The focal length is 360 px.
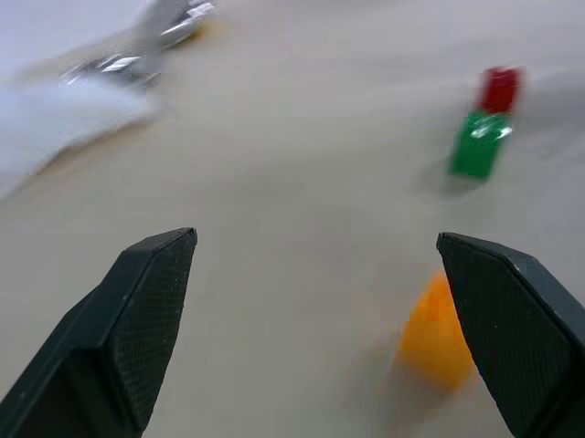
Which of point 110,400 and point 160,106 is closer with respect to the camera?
point 110,400

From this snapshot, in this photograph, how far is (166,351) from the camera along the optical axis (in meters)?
0.076

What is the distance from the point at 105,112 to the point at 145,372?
36.9 cm

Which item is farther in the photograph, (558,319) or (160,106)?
(160,106)

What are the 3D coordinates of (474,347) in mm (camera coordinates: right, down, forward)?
(41, 29, 81)

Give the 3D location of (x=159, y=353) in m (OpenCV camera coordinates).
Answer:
(-0.027, 0.027, 0.072)

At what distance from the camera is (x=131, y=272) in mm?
69

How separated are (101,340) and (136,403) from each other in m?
0.016

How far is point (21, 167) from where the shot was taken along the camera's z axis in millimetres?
325

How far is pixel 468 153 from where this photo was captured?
0.279 metres

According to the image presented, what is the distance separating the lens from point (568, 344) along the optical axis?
0.187 ft

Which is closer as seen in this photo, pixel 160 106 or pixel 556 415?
pixel 556 415

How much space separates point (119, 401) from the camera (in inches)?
2.42

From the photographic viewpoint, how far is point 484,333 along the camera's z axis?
0.077 m

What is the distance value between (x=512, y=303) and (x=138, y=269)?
2.85 inches

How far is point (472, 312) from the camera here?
82mm

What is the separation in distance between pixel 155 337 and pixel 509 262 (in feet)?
0.238

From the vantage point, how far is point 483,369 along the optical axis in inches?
3.03

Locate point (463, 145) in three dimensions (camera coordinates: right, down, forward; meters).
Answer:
(0.133, -0.058, 0.278)

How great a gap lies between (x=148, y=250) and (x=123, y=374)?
2.5 cm
